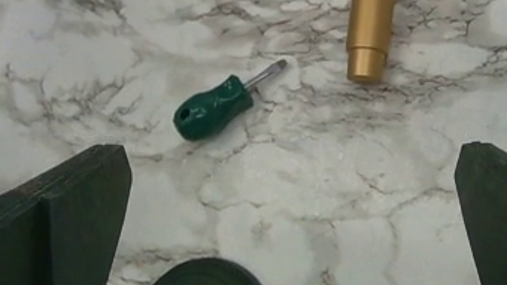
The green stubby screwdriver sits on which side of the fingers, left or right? Left
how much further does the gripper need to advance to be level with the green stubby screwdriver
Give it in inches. 7.1 in
